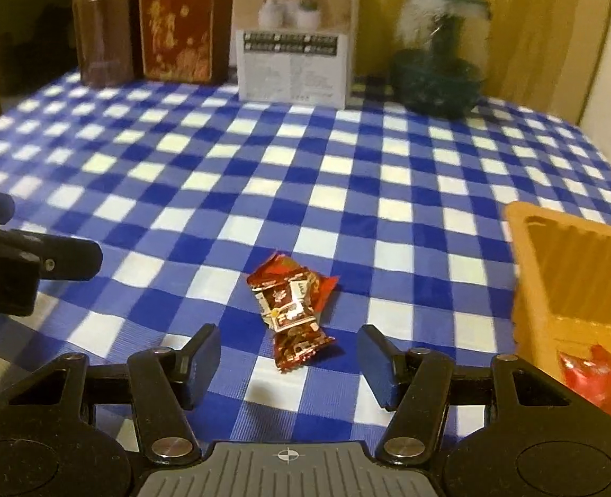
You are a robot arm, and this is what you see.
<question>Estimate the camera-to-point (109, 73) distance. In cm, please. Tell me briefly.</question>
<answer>About 46.5cm from the camera.</answer>
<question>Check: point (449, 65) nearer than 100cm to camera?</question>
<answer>Yes</answer>
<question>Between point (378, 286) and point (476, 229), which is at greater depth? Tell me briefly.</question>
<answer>Point (476, 229) is the more distant one.</answer>
